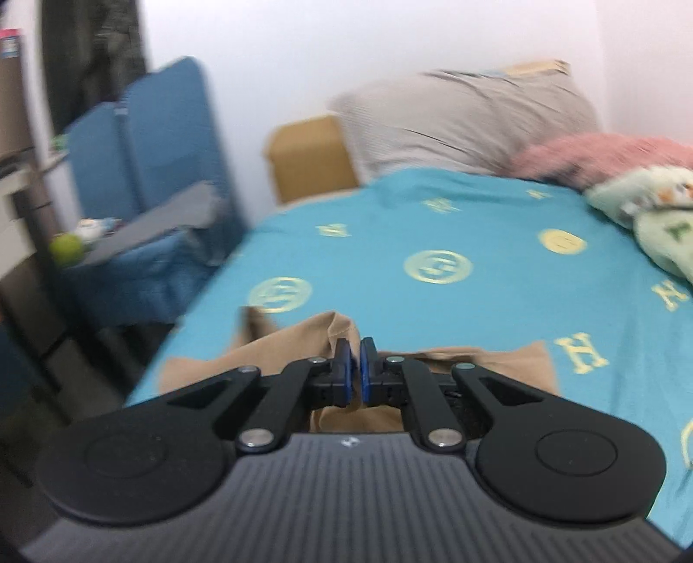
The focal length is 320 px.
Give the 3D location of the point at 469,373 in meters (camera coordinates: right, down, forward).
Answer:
(0.033, 0.030, 0.084)

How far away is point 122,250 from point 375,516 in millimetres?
873

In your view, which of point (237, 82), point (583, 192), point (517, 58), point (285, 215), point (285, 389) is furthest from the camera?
point (237, 82)

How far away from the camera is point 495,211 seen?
516 mm

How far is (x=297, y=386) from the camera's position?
0.08 metres

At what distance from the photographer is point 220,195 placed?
946 millimetres

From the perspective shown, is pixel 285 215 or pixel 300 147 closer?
pixel 285 215

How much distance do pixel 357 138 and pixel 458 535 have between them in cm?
78.1

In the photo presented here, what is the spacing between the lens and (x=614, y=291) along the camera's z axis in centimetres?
29.3

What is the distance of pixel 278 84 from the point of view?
2.809 ft

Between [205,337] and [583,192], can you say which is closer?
[205,337]

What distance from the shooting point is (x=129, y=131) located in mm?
905

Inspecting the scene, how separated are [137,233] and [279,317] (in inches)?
24.12

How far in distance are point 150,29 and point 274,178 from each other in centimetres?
82.5

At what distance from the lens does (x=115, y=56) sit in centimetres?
87.3

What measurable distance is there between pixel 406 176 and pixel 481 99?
0.29 meters

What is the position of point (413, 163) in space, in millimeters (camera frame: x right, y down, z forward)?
(131, -222, 655)

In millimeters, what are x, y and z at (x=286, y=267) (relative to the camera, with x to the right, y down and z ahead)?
(-95, -1, 461)

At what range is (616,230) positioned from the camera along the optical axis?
390 mm

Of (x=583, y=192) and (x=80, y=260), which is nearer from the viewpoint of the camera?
(x=583, y=192)

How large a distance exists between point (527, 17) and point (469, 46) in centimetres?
24.3

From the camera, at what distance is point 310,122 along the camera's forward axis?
2.680 feet

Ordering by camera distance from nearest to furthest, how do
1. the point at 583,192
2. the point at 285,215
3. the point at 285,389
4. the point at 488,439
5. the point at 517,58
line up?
1. the point at 488,439
2. the point at 285,389
3. the point at 583,192
4. the point at 285,215
5. the point at 517,58
